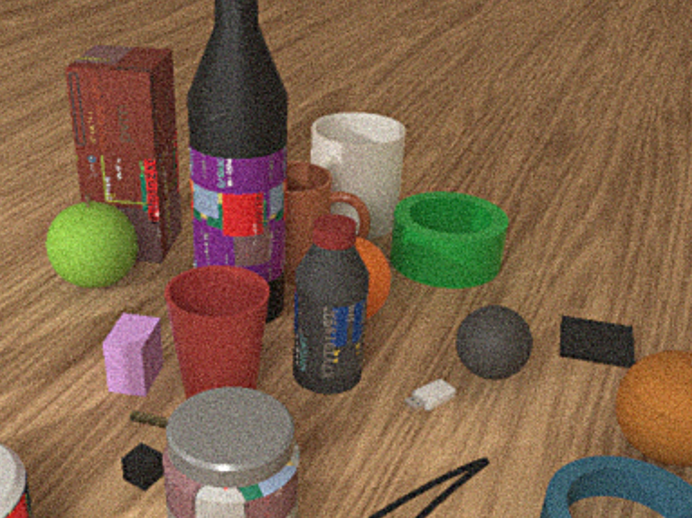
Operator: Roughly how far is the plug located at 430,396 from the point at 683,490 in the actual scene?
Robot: approximately 6.9 inches
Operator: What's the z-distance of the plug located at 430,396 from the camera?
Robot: approximately 24.6 inches
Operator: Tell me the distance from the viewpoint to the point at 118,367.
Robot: approximately 23.9 inches
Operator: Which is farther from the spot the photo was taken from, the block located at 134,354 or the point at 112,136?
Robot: the point at 112,136
